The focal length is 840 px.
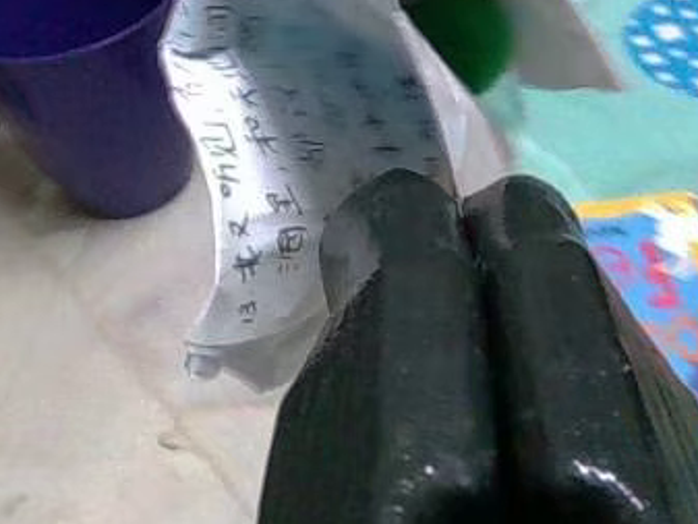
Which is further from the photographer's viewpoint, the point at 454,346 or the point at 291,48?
the point at 291,48

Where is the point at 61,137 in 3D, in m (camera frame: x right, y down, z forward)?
(-0.339, -0.147, 0.998)

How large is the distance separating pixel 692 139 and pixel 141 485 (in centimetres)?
65.8

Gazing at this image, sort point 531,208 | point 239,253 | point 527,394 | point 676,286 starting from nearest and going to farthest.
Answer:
1. point 527,394
2. point 531,208
3. point 239,253
4. point 676,286

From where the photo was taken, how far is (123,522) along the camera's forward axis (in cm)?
90.3

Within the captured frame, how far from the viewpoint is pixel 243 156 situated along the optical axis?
12.9cm

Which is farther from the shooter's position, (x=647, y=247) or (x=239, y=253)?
(x=647, y=247)

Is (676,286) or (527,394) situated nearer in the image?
(527,394)

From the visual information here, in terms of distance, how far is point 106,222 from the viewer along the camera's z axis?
1140 mm

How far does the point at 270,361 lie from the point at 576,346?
0.233 ft

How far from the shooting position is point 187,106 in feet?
0.42

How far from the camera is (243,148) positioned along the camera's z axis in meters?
0.13

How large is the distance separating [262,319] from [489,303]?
6.1 cm

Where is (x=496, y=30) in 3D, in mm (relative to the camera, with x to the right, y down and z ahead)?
(23, -36, 127)

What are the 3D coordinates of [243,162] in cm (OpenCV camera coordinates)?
(-1.6, -1.5, 12.9)

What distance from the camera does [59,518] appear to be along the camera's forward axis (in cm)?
91.0

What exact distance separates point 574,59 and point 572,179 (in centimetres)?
42.6

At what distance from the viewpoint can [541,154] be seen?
0.56 m

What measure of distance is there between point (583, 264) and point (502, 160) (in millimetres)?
46

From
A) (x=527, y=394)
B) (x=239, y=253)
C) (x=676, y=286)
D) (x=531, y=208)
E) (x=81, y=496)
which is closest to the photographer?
(x=527, y=394)

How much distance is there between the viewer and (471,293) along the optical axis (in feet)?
0.23

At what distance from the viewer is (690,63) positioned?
60.5 cm

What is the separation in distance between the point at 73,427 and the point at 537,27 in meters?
0.93
